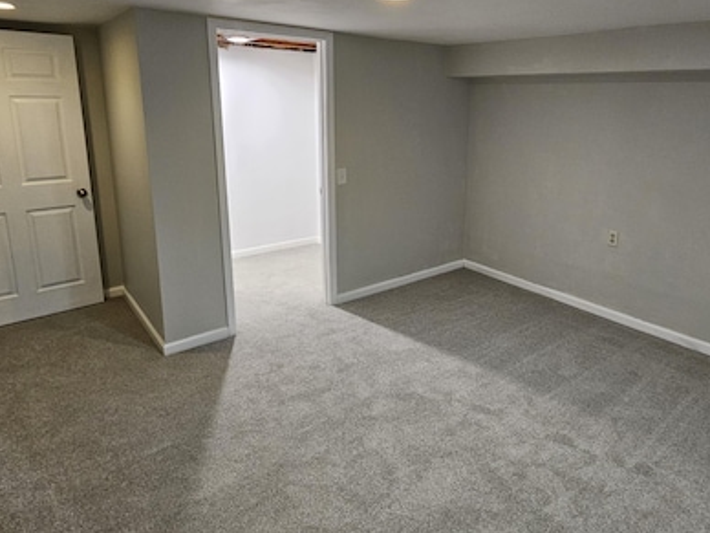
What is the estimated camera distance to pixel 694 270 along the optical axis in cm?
304

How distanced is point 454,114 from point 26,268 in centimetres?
362

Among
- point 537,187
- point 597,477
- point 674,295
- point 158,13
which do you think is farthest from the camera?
point 537,187

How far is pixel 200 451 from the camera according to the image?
250cm

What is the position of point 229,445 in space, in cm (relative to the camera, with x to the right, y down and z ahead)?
(-58, 83, 253)

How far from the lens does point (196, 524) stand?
211 centimetres

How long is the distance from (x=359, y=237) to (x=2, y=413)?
243 cm

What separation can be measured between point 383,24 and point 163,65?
135 cm

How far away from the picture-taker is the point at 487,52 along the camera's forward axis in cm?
363

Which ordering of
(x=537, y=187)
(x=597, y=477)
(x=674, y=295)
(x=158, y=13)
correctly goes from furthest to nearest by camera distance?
(x=537, y=187) > (x=674, y=295) > (x=158, y=13) > (x=597, y=477)

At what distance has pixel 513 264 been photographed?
14.2 feet

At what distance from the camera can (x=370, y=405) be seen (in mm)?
2767

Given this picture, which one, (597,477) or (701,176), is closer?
(597,477)

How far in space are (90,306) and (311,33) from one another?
2.77 m

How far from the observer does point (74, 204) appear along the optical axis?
390 centimetres

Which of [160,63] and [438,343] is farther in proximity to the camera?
[438,343]

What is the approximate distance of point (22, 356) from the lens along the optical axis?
3437 millimetres

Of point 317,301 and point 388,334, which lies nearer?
point 388,334

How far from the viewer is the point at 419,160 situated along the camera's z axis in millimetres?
4148

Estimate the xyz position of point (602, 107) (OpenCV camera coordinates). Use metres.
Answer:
(1.84, -1.18, 3.26)

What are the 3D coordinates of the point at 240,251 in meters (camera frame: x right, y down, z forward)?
(-1.21, -0.20, 5.43)

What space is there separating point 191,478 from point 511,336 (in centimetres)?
217

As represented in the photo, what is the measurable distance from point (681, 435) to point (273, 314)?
279 cm
